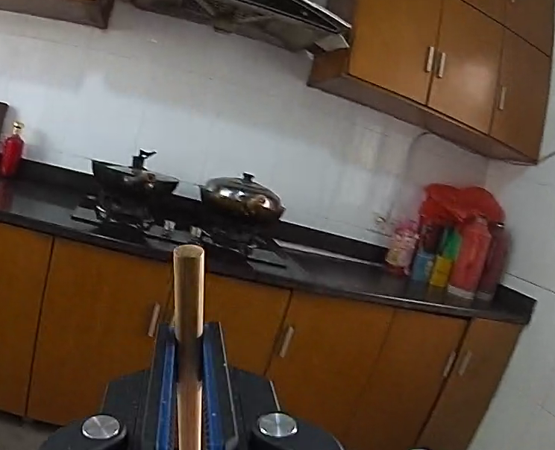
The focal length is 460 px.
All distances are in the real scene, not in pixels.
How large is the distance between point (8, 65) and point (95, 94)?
40.2cm

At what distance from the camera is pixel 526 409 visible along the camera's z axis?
1.690 m

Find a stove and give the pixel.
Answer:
(183,214)

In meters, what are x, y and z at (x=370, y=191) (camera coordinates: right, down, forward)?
(0.440, -0.153, 2.140)

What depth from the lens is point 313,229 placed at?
2.080 meters

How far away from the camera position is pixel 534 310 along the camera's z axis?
182.8 cm

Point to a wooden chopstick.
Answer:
(189,407)

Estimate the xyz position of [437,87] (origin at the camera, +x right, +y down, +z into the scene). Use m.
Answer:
(0.668, -0.546, 1.744)

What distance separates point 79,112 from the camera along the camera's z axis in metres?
1.701

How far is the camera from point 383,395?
1.672 metres

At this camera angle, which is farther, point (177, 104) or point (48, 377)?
point (177, 104)

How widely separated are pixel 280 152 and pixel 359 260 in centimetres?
63.7

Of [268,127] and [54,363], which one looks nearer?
[54,363]

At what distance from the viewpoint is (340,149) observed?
6.764ft

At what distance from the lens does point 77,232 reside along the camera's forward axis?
1243 mm

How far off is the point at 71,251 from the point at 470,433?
1900 mm

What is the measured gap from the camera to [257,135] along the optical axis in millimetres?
1939

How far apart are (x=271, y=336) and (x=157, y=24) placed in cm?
131.1

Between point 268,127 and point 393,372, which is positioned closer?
point 393,372
